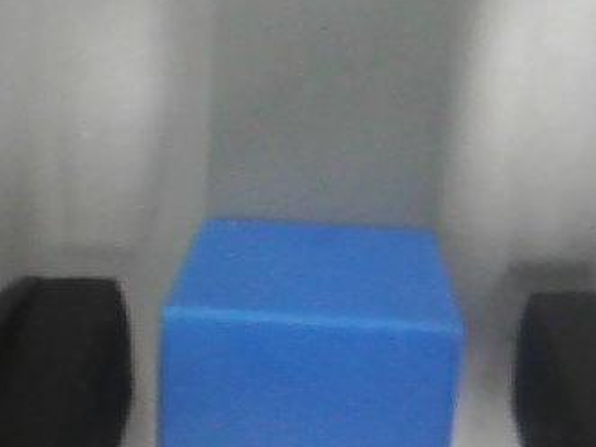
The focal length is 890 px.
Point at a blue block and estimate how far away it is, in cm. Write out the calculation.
Pixel: (310, 339)
Opposite edges: (161, 394), (453, 411)
Span in the image = √((453 − 161)² + (411 − 394)²) = 292 px
Physical span ≈ 3.4 cm
Distance from the camera = focal length × physical span / span in the image = 890 × 3.4 / 292 = 10.4 cm
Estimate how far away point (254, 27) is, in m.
0.124
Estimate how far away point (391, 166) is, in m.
0.127
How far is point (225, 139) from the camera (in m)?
0.127
